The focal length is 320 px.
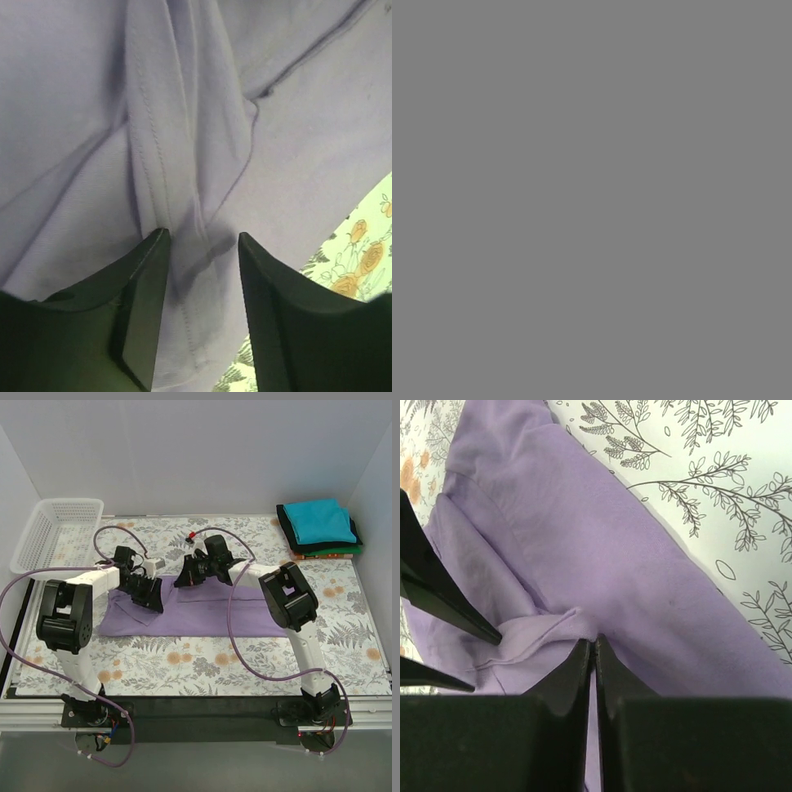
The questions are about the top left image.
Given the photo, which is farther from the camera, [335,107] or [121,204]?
[335,107]

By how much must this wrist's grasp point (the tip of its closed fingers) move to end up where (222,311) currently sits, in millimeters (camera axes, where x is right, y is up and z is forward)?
(11, -41, 17)

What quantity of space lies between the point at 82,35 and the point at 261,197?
0.373 feet

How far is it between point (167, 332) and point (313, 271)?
0.124m

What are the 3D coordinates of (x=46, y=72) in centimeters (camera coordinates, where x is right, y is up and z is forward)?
(-5.3, 4.3, 11.4)

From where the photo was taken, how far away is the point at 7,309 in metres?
0.036

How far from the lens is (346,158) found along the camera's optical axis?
8.01 inches

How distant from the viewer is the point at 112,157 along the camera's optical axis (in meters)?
0.124

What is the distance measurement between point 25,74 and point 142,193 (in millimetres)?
58

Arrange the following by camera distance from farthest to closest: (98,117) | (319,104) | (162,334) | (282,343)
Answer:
(319,104) > (162,334) > (98,117) > (282,343)

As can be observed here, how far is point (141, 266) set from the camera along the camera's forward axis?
9.8 centimetres

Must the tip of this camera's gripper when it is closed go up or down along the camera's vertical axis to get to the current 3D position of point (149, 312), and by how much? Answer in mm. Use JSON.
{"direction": "down", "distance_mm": 18}

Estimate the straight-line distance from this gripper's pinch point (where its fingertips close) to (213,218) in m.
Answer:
0.011

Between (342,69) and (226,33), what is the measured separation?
88 millimetres

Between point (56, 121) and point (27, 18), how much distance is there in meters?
0.034

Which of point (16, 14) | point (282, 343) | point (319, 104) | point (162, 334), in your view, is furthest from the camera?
point (319, 104)

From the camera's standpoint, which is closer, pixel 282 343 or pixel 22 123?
pixel 282 343

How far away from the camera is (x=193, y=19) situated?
11.9 cm

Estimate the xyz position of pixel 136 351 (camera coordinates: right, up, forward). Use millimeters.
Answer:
(-15, -40, 82)

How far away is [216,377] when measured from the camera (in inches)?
7.01

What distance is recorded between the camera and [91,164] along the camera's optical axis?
0.123m

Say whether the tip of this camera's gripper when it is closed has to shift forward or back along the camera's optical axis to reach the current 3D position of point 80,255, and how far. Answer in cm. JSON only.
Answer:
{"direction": "back", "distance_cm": 2.1}

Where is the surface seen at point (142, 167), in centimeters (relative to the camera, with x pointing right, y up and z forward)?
(-2.1, 1.1, 12.7)

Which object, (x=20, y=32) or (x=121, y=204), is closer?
(x=20, y=32)

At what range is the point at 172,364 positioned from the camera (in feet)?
0.512

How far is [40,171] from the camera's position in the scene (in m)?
0.122

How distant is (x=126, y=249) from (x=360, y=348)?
0.112 m
